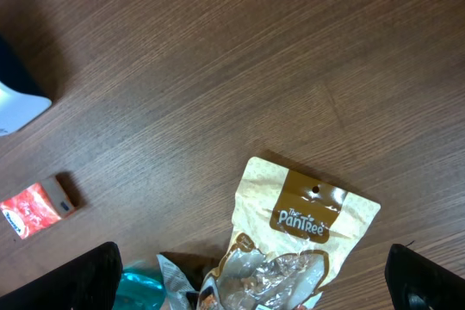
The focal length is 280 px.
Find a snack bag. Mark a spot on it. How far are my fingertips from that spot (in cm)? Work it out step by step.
Where the fingertips would meet: at (252, 256), depth ~ 9.5 cm
Snack bag: at (302, 220), depth ~ 29.3 cm
Forward = object depth - fingertip depth = 29.3 - 9.5 = 19.8 cm
Right of the fingertips ~ 5.2 cm
Down from the fingertips ~ 3.5 cm
Straight-line distance = sqrt(forward**2 + right**2 + down**2) = sqrt(19.8**2 + 5.2**2 + 3.5**2) = 20.8 cm
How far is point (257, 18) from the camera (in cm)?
28.1
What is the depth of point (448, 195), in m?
0.298
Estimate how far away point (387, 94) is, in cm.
28.2
